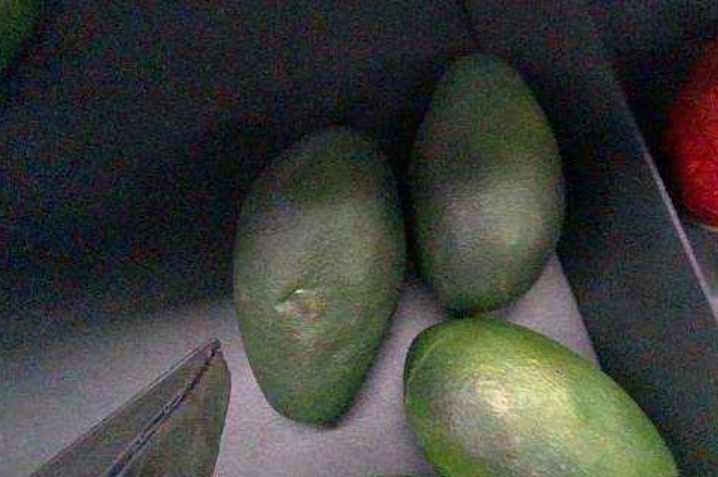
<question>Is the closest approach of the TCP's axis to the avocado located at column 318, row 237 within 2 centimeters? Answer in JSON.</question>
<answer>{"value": false}</answer>
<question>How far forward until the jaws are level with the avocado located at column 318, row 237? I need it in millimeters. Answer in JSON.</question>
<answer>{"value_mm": 80}</answer>
